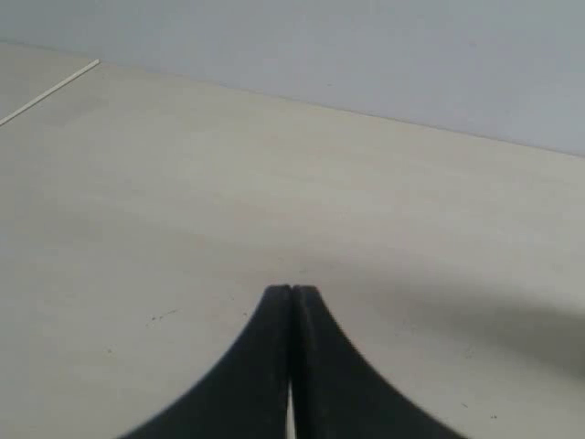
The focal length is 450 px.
Input: The spot at <429, 305> — depth?
Options: 0.371 meters | 0.209 meters | 0.117 meters
Output: 0.371 meters
Input: Between the spot at <260, 222> and the spot at <452, 91>, which is further from where the shot was taken?
Options: the spot at <260, 222> | the spot at <452, 91>
Output: the spot at <452, 91>
Input: Tell me how far it is between the spot at <260, 222> and the spot at <431, 198>.
Options: 0.138 meters | 0.205 meters
Output: 0.205 meters
